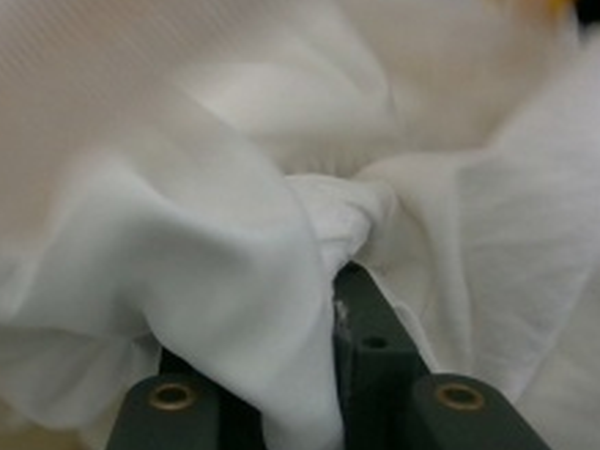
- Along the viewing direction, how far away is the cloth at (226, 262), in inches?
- 3.0in
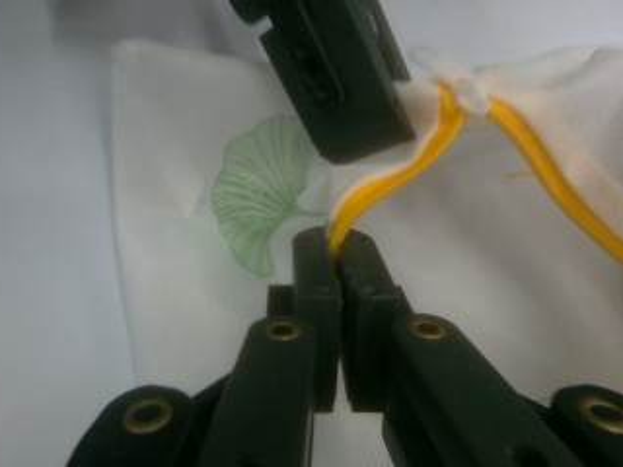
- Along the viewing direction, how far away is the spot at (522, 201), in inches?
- 5.9in
